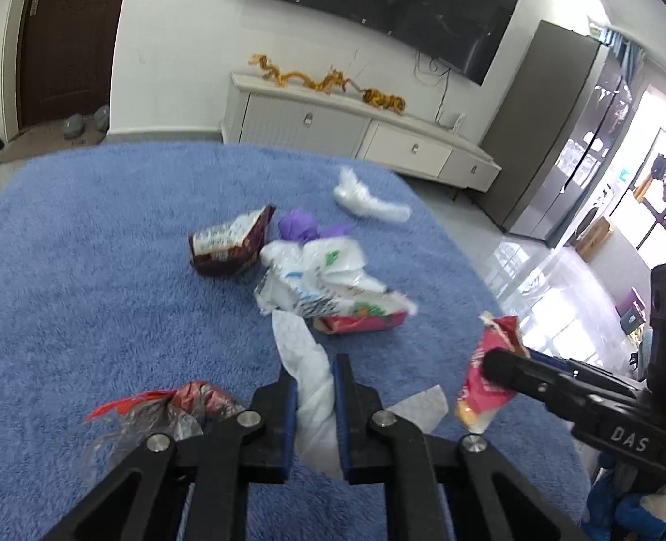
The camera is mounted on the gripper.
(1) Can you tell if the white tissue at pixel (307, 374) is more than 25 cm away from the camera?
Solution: no
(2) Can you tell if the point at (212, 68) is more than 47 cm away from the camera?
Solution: yes
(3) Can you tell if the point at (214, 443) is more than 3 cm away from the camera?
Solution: yes
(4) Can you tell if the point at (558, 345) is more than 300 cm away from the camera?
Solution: no
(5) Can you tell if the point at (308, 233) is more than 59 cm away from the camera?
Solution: no
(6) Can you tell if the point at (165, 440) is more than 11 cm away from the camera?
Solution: no
